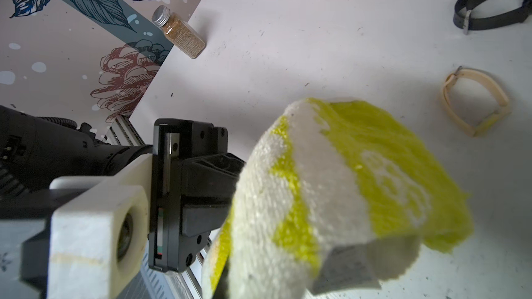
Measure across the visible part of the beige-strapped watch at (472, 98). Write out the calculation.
Actual size: about 6.4 cm
Edges: (452, 73), (493, 124)
Size in pixels = sqrt((493 - 452)^2 + (124 - 73)^2) = 65 px
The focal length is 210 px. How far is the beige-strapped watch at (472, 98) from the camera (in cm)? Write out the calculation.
Depth = focal length * actual size / size in pixels = 210 * 6.4 / 65 = 20.7 cm
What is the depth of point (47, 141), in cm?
13.7
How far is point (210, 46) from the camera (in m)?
0.506
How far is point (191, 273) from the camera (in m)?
0.341
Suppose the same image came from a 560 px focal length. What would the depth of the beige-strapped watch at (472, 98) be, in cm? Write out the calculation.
Depth = focal length * actual size / size in pixels = 560 * 6.4 / 65 = 55.1 cm
